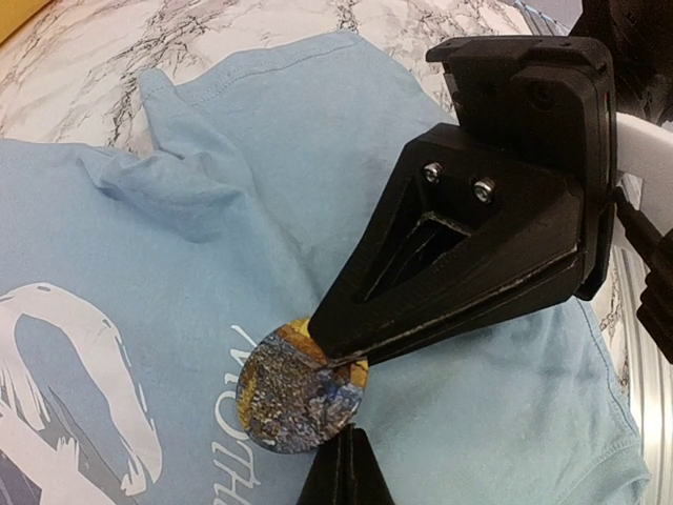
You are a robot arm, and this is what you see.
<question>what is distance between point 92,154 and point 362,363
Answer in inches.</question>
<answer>The 3D distance between point 92,154 and point 362,363 comes to 6.9in.</answer>
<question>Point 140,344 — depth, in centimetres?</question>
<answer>The depth of point 140,344 is 12.2cm.</answer>
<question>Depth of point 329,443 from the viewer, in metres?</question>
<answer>Along the camera's viewing axis, point 329,443 is 0.082m out.</answer>
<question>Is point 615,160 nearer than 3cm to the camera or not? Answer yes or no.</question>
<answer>no</answer>
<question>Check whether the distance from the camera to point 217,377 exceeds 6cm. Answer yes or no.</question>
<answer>yes</answer>
